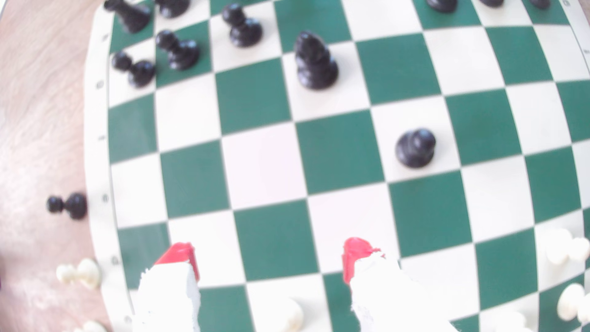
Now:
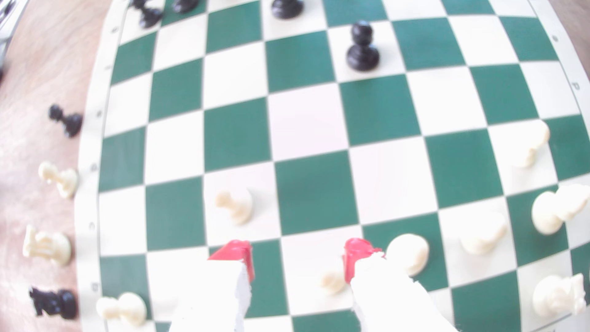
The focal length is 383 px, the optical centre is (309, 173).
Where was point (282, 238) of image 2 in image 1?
out of view
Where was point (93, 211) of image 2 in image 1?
[125, 307]
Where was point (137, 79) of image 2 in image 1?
[141, 159]
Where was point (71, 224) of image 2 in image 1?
[102, 315]
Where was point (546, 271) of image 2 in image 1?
out of view
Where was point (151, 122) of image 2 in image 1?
[169, 219]
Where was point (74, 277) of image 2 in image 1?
out of view
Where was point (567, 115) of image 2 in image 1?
out of view
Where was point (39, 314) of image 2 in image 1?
out of view
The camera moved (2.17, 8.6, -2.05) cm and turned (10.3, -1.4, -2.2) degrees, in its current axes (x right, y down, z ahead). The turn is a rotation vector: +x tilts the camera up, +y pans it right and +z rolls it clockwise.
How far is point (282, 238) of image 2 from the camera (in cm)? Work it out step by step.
In image 1: out of view, so can't triangulate
Estimated depth: about 17.5 cm
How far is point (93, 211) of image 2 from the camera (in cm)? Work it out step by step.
In image 1: (125, 307)
Lens distortion: too large to triangulate
Estimated depth: about 19.5 cm
